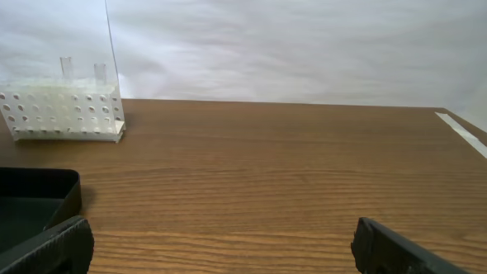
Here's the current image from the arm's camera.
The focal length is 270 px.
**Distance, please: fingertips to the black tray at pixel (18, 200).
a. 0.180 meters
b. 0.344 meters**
b.

